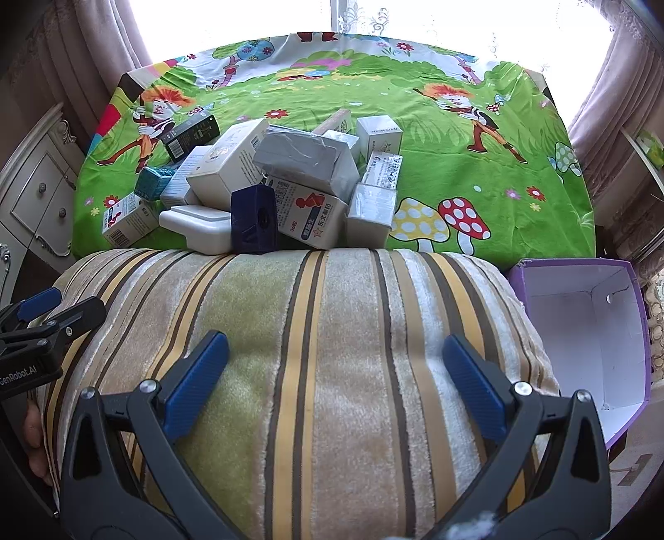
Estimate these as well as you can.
Query: Check which of point <125, 187> and point <465, 109> is farther from the camera.
Result: point <465, 109>
Query: Not the pixel distance, the real one: how far is the dozen small boxes @ <299, 162> from the green sheet @ <477, 175>? Give it in millimeters.
Result: around 233 mm
Query: Tell me how far it is between point <465, 109> and point <142, 298>. Give it in millimeters.
Result: around 522 mm
Query: Need depth of the green sheet @ <477, 175> from the camera. Give it in millimeters.
Result: around 275 mm
Query: How far do you reckon point <225, 411> is from point <125, 187>? Give it in millimeters.
Result: around 383 mm
Query: please estimate depth for point <142, 298>
Give it in millimeters.
Result: around 125 mm
Query: distance camera the dozen small boxes @ <299, 162>
Give it in millimeters.
Result: around 168 mm
Query: What's the camera's distance to point <225, 153>? Give it in millimeters.
Result: around 212 mm
